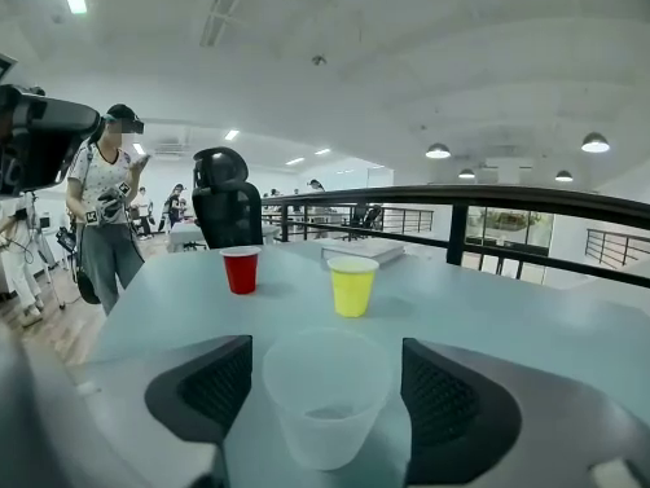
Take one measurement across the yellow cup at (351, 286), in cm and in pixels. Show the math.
Actual size ≈ 5.8 cm
Endpoints: (332, 286), (372, 286)
Apparent size = 372 − 332 = 40 px
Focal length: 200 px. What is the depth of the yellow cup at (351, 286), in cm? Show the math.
Depth = focal length × actual size ÷ apparent size = 200 × 5.8 ÷ 40 = 29.0 cm
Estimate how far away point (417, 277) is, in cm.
45.6
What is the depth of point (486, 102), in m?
2.83
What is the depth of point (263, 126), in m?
2.92
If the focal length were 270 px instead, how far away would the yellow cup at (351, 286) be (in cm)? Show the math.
Depth = focal length × actual size ÷ apparent size = 270 × 5.8 ÷ 40 = 39.1 cm
